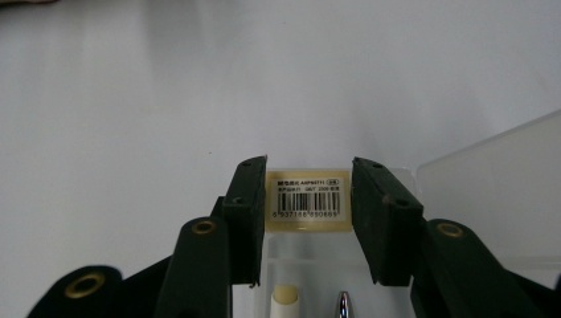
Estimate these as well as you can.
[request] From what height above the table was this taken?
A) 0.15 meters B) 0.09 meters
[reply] A
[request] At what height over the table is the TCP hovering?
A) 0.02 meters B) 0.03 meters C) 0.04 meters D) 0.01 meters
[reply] C
